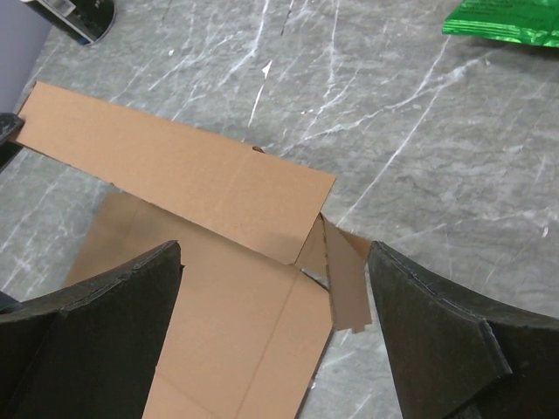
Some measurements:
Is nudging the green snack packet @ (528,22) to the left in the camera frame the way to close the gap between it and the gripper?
Yes
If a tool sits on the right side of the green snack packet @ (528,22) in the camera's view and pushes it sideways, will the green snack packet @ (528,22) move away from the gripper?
No
